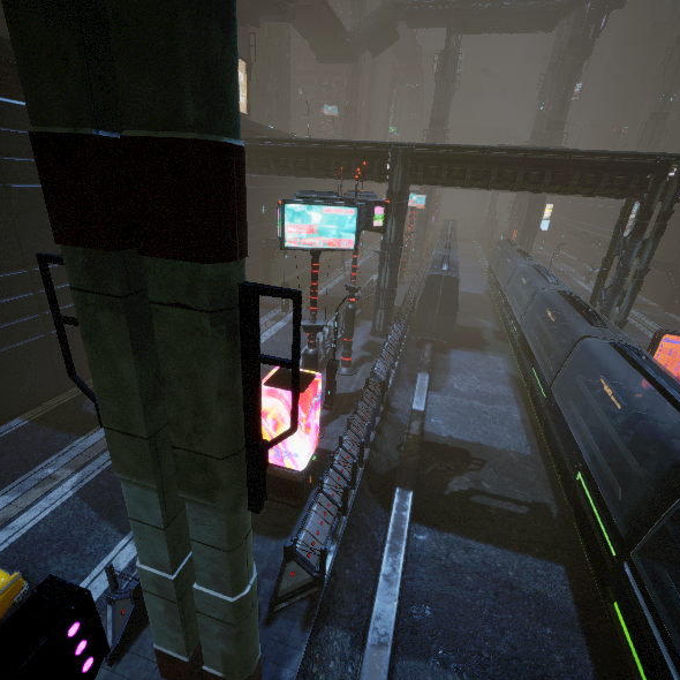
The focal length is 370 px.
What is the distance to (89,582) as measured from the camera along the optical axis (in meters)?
9.38

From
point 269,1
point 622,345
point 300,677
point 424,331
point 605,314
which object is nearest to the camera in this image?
point 300,677

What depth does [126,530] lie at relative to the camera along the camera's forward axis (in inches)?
427

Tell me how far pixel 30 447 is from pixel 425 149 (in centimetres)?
2340

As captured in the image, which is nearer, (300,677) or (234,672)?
(234,672)

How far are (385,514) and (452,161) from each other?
18.6 meters

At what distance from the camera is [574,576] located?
11.8m

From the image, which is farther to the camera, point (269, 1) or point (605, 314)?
point (269, 1)

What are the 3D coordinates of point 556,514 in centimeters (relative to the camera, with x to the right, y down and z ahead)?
(827, 670, 1411)

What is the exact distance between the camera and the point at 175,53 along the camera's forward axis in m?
3.09

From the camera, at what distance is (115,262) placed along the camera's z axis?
403 cm

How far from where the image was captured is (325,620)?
30.7ft

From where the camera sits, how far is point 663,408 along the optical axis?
12.2 meters

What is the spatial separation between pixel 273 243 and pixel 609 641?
3202 cm

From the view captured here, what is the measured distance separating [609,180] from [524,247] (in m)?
31.2

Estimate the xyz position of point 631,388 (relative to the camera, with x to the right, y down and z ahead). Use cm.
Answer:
(1080, 183, 1387)

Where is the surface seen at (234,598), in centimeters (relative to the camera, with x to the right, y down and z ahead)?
(-173, 424, 589)

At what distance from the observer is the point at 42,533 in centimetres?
1056

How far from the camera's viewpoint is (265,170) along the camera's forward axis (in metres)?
24.3

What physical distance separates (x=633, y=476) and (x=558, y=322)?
933cm

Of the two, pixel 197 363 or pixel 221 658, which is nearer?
pixel 197 363

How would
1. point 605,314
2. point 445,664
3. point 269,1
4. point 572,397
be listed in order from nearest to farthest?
point 445,664
point 572,397
point 605,314
point 269,1

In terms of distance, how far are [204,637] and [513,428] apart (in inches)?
674
